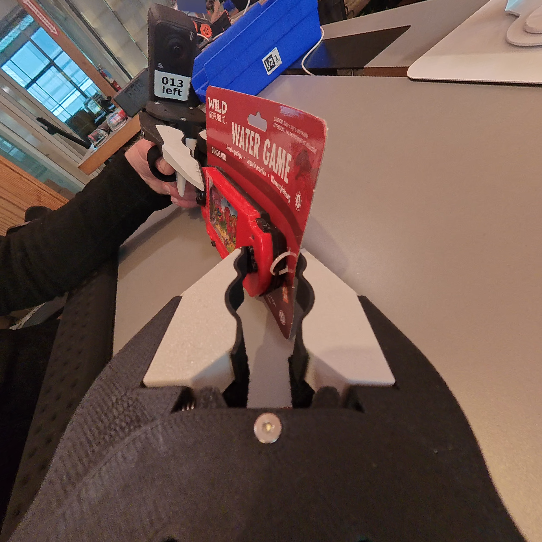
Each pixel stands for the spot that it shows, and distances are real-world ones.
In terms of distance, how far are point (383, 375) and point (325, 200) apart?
0.208 m

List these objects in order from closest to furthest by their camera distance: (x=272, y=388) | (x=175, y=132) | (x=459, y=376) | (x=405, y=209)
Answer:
(x=459, y=376) → (x=272, y=388) → (x=405, y=209) → (x=175, y=132)

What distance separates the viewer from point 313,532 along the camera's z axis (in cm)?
3.7

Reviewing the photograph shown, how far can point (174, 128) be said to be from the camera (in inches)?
10.39

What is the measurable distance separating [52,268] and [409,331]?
1.489 feet

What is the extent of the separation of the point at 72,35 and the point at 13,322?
5762 millimetres

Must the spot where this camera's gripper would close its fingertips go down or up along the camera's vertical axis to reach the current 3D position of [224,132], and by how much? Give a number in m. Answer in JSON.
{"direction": "up", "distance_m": 0.098}

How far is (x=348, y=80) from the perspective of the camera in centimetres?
35.4

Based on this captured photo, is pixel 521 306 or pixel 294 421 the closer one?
pixel 294 421

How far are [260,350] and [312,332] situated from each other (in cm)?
12.1

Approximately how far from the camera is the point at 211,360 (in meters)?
0.067

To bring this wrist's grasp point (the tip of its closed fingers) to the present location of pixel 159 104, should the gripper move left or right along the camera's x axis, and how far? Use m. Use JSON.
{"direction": "left", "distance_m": 0.135}

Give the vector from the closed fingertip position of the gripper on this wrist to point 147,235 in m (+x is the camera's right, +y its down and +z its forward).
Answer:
(-0.226, -0.049, 0.262)

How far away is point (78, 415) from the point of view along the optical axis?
55 millimetres

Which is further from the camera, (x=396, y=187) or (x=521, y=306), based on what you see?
(x=396, y=187)

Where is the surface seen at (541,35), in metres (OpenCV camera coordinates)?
(0.246, -0.215, 0.207)

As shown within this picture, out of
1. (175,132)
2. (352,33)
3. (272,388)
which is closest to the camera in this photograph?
(272,388)

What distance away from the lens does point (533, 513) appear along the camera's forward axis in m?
0.091

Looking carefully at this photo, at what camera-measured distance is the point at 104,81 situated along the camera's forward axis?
12.112ft

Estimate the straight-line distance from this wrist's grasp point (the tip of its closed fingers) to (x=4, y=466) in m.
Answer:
0.371

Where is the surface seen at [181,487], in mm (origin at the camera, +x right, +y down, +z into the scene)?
(-16, 39, 41)

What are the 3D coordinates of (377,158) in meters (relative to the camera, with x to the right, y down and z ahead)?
(0.111, -0.117, 0.237)

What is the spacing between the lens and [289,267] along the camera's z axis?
133 mm

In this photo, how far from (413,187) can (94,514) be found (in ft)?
0.817

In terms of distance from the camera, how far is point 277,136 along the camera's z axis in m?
0.122

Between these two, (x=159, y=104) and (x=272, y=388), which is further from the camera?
(x=159, y=104)

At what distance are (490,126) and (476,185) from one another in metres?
0.068
